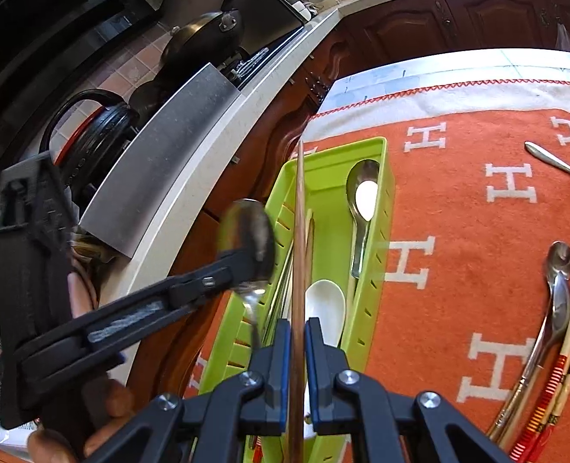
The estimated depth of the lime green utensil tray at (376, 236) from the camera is 6.8 inches.
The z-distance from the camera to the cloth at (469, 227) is 6.5 inches.
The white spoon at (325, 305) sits 7.9 inches from the camera.
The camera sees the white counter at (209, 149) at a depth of 13.4 inches.
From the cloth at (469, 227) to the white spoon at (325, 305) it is 5.1 inches.
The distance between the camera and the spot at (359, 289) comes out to 5.8 inches.
